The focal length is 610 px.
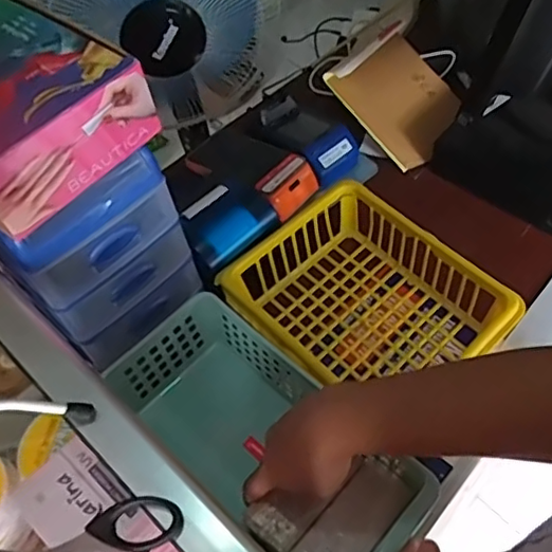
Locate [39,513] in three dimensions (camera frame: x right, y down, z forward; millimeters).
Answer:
(-146, 148, 413)

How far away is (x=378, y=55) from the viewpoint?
803mm

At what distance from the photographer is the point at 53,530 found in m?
0.406

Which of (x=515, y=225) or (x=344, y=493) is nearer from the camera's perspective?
(x=344, y=493)

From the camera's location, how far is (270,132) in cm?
79.1

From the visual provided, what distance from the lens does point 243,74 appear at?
1.945 metres

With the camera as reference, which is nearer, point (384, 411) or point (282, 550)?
point (384, 411)

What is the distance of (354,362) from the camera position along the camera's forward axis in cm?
65.5

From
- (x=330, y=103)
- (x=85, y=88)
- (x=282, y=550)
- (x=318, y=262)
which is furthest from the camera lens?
(x=330, y=103)

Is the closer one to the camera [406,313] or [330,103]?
[406,313]

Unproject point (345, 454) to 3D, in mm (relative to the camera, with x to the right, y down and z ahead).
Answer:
(51, 126, 441)

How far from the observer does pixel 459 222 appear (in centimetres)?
78.3

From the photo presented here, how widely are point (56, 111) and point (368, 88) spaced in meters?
0.483

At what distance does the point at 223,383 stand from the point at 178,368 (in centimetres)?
4.9

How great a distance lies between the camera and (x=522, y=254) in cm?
75.1

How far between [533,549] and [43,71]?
16.90 inches

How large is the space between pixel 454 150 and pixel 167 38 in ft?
1.607

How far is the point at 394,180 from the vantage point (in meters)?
0.797

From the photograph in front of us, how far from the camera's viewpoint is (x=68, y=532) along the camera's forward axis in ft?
1.331

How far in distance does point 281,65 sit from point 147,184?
5.780 ft

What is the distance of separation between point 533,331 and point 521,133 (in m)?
0.248

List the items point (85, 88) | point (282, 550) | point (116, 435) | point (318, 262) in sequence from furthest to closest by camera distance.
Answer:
1. point (318, 262)
2. point (282, 550)
3. point (85, 88)
4. point (116, 435)

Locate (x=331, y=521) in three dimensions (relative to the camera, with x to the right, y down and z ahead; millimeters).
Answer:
(48, 202, 517)
